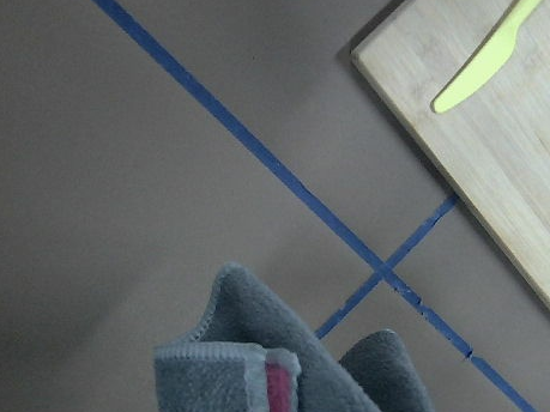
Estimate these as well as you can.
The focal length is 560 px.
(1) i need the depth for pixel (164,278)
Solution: Roughly 414 mm from the viewpoint.
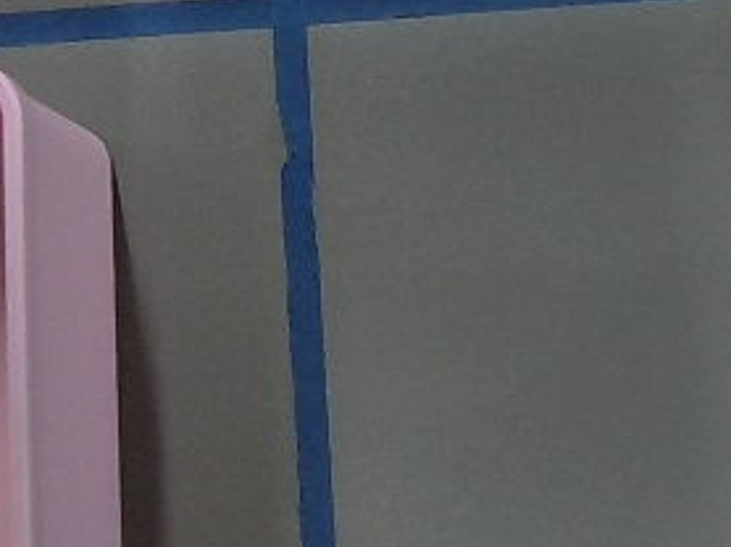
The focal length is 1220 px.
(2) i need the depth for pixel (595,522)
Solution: Roughly 364 mm from the viewpoint.
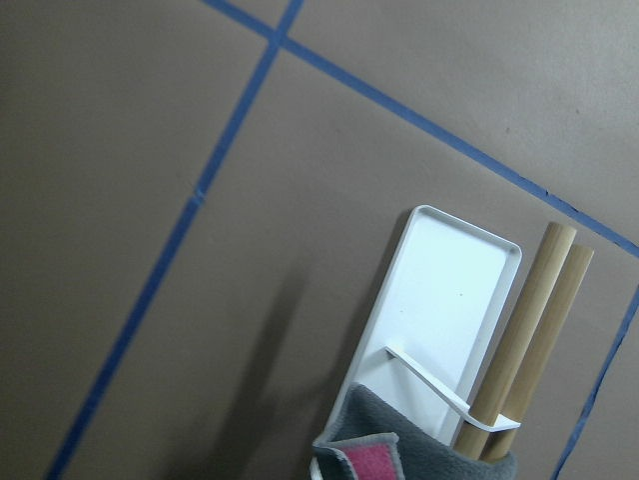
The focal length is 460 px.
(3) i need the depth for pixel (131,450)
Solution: Roughly 348 mm from the viewpoint.
